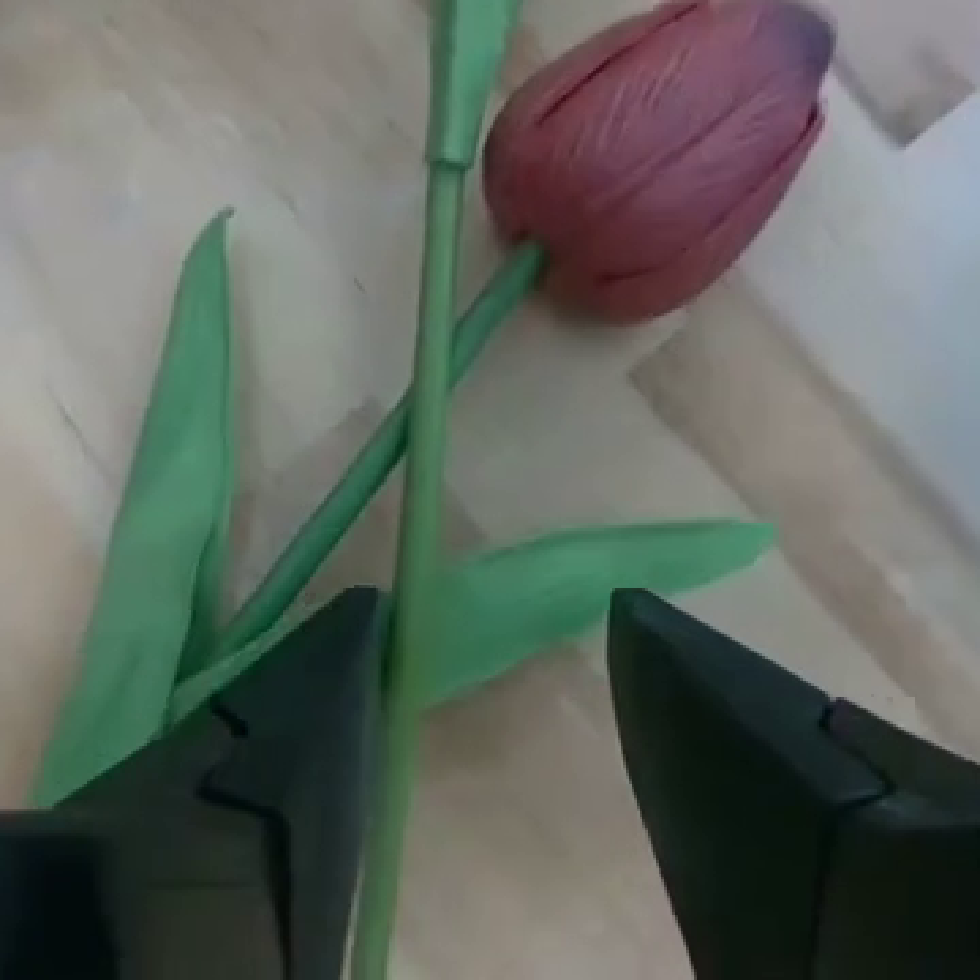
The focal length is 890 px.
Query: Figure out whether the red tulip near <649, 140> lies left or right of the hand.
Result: Looks like right.
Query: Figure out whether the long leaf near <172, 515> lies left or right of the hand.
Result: Looks like left.
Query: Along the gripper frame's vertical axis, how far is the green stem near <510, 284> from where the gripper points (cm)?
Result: Shift 3.9 cm up.
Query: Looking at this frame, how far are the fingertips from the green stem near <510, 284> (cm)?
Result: Around 4.6 cm to the green stem near <510, 284>.
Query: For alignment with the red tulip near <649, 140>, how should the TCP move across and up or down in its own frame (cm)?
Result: It's 1.5 cm right and 5.7 cm up in the gripper's frame.
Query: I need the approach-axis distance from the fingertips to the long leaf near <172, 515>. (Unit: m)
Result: Approximately 0.013 m.
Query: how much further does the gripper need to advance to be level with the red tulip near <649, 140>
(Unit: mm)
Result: Roughly 17 mm ahead of the tips.
